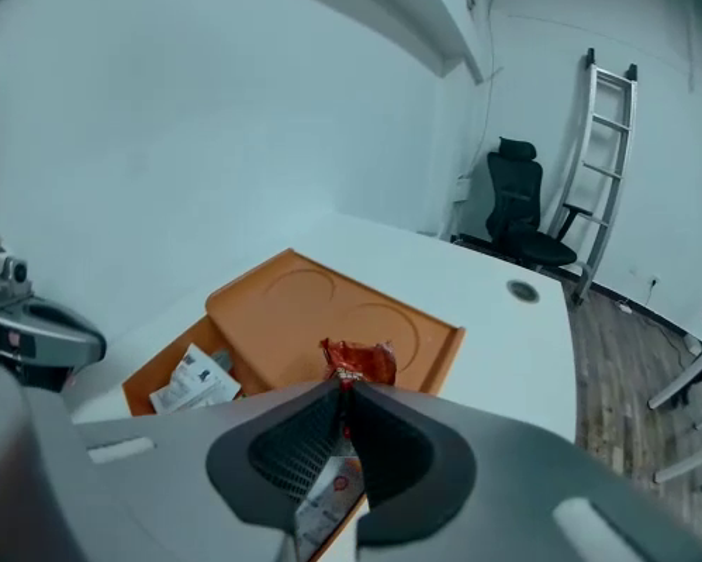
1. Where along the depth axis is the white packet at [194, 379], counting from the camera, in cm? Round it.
The distance from the camera to the white packet at [194, 379] is 19 cm.
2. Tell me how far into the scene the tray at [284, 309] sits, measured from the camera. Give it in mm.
The z-distance from the camera to the tray at [284, 309] is 222 mm.
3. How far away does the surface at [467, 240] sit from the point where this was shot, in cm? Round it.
Looking through the camera, the surface at [467, 240] is about 199 cm away.
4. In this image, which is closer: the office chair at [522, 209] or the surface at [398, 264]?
Looking at the office chair at [522, 209] and the surface at [398, 264], what sits nearer the lens is the surface at [398, 264].
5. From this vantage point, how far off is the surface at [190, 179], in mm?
The distance from the camera to the surface at [190, 179] is 285 mm.
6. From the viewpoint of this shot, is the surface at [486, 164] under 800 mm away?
Nope.
